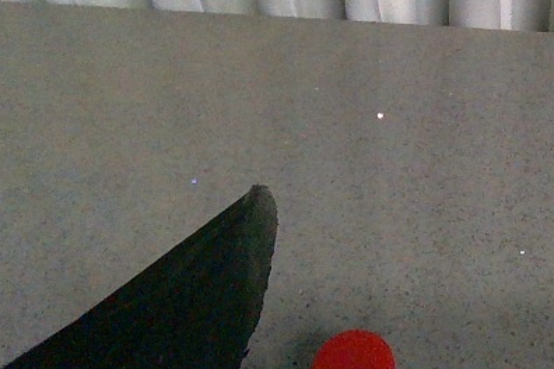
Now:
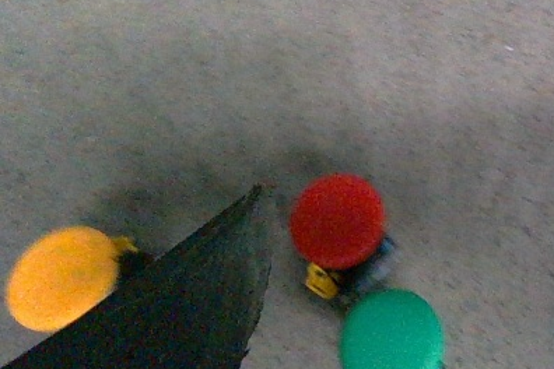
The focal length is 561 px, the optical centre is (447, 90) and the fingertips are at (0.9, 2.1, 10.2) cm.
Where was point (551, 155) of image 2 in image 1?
out of view
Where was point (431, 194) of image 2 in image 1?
out of view
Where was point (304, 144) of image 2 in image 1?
[328, 326]
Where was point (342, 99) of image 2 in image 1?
[368, 288]
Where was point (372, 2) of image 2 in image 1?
[403, 206]
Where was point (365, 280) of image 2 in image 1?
out of view
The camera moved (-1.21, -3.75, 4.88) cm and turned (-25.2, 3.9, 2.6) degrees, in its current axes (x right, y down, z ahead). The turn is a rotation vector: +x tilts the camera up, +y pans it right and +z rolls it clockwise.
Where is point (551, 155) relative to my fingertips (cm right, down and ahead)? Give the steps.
Match in image 1: out of view, so can't triangulate
Depth ≈ 29.4 cm
Right of the camera = (x - centre x) × depth / focal length = (551 - 447) × 29.4 / 561 = 5.5 cm
Down from the camera = (y - centre y) × depth / focal length = (155 - 90) × 29.4 / 561 = 3.4 cm
From the fingertips = (right, down, depth) - fingertips = (5.5, 3.4, 29.4) - (0.9, 2.1, 10.2) = (4.6, 1.3, 19.2) cm
Between the fingers? no
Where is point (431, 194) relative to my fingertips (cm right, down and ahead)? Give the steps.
Match in image 1: out of view, so can't triangulate
Depth ≈ 27.8 cm
Right of the camera = (x - centre x) × depth / focal length = (431 - 447) × 27.8 / 561 = -0.8 cm
Down from the camera = (y - centre y) × depth / focal length = (194 - 90) × 27.8 / 561 = 5.2 cm
From the fingertips = (right, down, depth) - fingertips = (-0.8, 5.2, 27.8) - (0.9, 2.1, 10.2) = (-1.7, 3.1, 17.6) cm
Between the fingers? no
